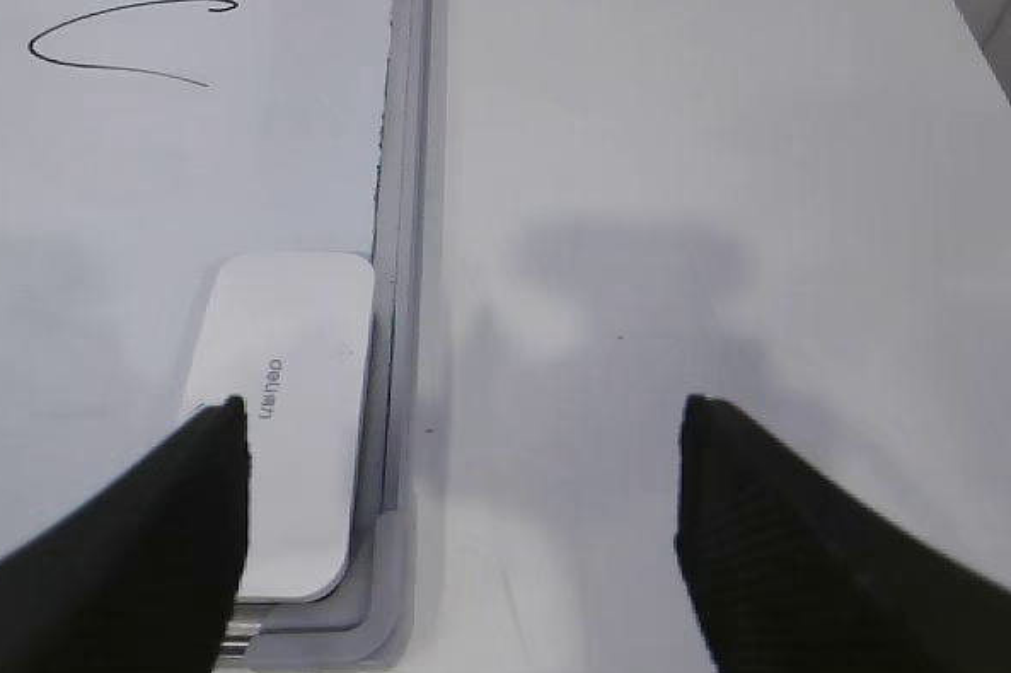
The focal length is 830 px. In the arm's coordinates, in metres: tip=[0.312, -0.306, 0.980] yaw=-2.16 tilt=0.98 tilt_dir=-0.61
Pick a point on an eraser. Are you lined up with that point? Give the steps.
Eraser: at (287, 414)
Spot straight below the gripper: (438, 652)
Offset right in the image ≈ -0.051 m
Offset up in the image ≈ 0.069 m
Image right, in the arm's axes = (cos(yaw), sin(yaw)) = (cos(-2.16), sin(-2.16)) = (-0.556, -0.831)
Image up, in the arm's axes = (-sin(yaw), cos(yaw)) = (0.831, -0.556)
Move = offset right × image right + offset up × image up = -0.051 × (-0.556, -0.831) + 0.069 × (0.831, -0.556) = (0.086, 0.004) m
Goal = tip + move = (0.312, -0.306) + (0.086, 0.004) = (0.398, -0.302) m
Distance to move = √(0.086² + 0.004²) = 0.086 m
Lined up (within 0.02 m)? 0.086 ≥ 0.02, so no
